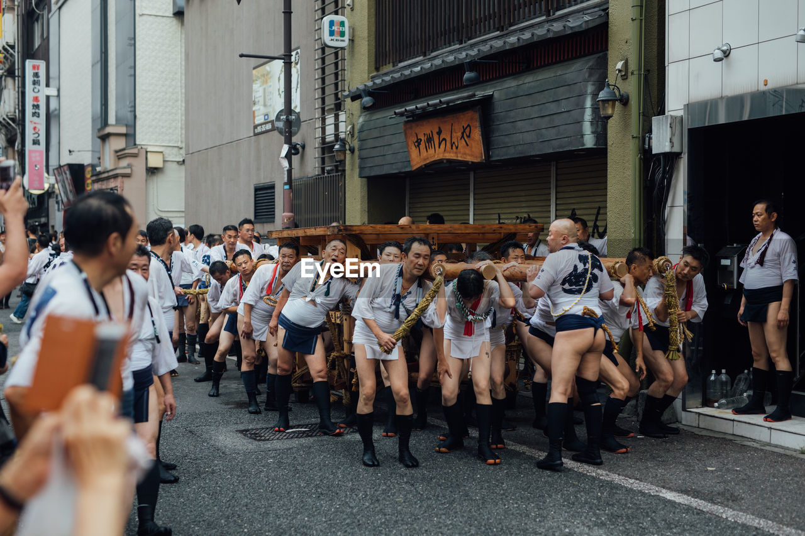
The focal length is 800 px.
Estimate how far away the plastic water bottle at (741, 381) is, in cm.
843.0
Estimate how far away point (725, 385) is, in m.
8.359
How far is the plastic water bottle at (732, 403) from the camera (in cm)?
819.9
